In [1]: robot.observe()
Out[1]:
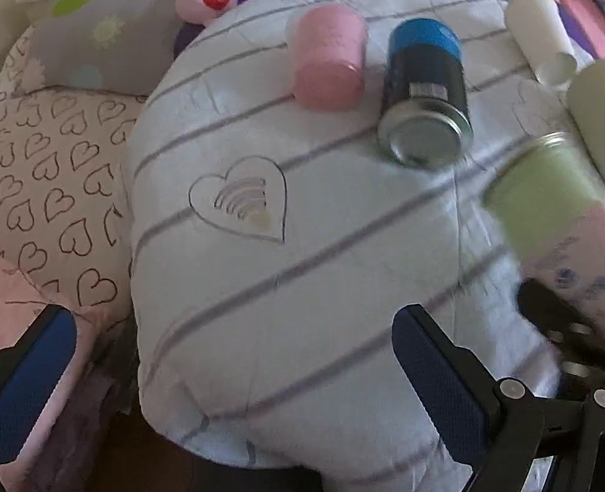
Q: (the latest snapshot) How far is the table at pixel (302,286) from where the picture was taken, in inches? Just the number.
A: 8.4
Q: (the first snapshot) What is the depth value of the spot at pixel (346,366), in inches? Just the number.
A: 7.7
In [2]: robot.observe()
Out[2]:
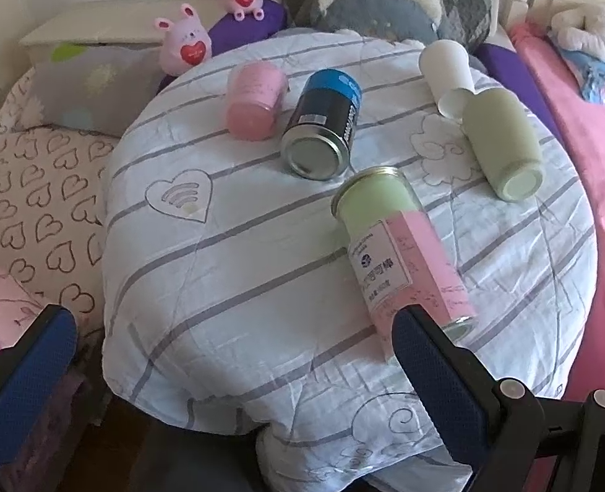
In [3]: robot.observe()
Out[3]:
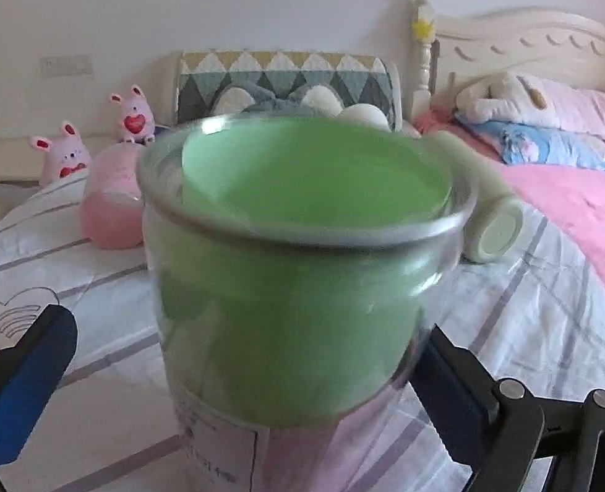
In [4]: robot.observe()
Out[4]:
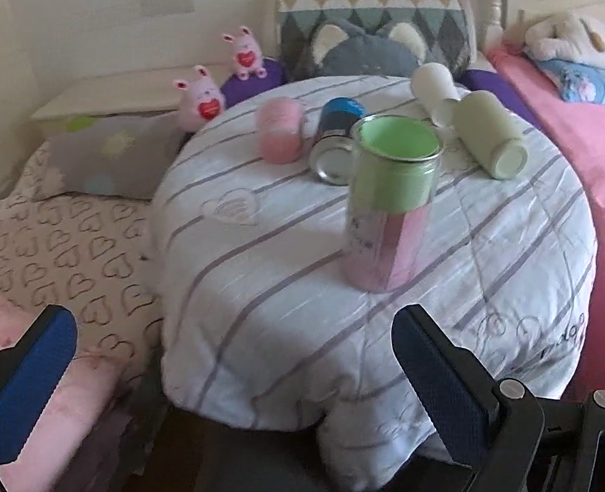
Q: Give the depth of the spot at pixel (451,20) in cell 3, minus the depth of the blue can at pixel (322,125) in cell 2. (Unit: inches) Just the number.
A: 30.3
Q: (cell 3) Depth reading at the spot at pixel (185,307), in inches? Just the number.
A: 2.6
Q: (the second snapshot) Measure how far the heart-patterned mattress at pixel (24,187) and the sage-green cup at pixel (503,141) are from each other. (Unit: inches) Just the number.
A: 44.4
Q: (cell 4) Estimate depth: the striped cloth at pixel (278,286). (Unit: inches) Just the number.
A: 12.9
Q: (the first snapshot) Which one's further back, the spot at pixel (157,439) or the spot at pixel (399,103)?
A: spot at pixel (157,439)
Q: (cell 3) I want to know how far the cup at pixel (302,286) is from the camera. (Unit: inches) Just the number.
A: 2.2
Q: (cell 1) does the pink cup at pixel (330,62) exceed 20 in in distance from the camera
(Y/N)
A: N.
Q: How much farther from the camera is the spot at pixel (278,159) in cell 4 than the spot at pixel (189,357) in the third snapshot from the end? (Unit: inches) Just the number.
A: 7.4
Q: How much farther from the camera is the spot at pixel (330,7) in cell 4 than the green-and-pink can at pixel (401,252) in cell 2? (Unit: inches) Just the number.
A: 33.6
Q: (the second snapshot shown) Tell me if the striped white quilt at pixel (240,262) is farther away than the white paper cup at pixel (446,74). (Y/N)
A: N.
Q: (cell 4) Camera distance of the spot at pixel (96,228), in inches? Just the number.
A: 40.4
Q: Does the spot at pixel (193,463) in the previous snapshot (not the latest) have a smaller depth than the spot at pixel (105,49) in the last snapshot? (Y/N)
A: Y.
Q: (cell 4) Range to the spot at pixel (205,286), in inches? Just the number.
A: 13.5
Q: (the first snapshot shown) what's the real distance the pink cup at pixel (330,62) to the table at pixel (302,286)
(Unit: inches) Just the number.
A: 5.9
